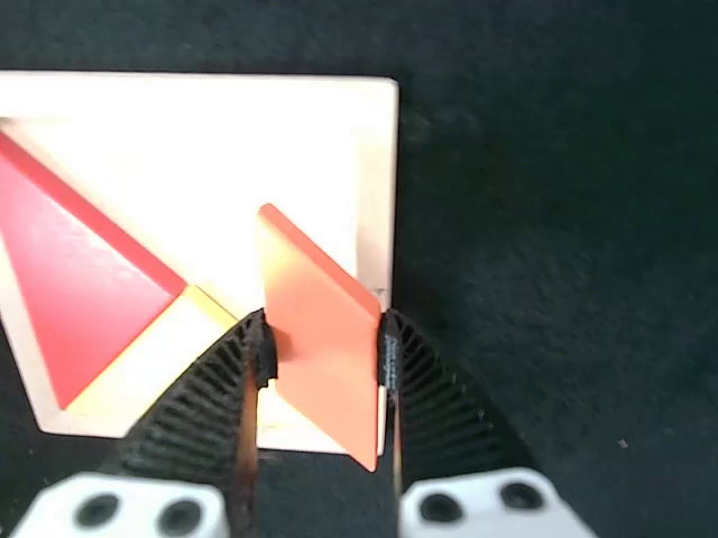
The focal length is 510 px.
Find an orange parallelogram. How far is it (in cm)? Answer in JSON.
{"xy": [327, 335], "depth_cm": 12.1}
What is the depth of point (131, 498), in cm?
7.5
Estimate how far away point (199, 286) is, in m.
0.158
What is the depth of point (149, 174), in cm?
14.2
